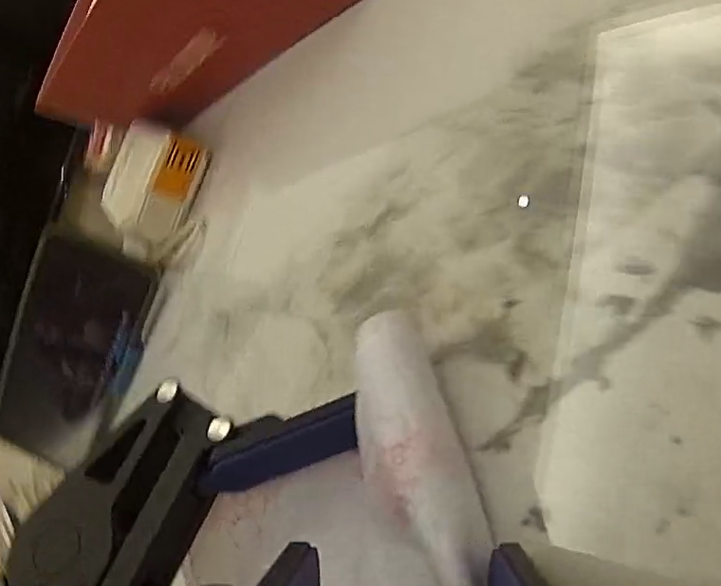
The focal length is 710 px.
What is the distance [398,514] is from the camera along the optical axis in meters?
0.173

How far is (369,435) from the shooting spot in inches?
7.12

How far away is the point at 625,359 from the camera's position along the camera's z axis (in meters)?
0.155

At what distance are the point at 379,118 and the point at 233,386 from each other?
0.132 meters

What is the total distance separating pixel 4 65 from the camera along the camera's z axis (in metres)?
1.538

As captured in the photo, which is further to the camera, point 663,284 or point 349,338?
point 349,338

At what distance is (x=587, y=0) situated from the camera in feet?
0.660

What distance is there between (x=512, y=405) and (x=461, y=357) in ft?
0.084

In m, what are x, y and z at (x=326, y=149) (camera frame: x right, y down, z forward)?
(-0.015, -0.063, 0.305)

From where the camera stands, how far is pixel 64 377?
42.1cm

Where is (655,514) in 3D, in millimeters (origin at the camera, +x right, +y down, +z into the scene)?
(63, 46, 136)

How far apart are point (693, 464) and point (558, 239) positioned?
2.86 inches

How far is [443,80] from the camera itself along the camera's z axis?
9.83 inches

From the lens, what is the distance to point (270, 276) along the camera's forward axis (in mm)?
312

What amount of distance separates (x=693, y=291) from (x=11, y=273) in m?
1.645

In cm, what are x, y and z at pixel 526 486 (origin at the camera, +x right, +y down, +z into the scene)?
(4.1, 4.7, 16.7)

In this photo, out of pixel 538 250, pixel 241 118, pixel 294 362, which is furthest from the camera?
pixel 241 118

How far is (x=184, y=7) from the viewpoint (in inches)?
13.62

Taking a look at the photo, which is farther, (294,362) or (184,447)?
(294,362)

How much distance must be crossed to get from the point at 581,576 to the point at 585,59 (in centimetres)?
14.3

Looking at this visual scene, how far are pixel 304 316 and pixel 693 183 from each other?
0.163 metres

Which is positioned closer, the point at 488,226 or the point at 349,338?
the point at 488,226

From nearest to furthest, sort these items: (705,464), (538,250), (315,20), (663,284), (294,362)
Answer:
(705,464) → (663,284) → (538,250) → (294,362) → (315,20)
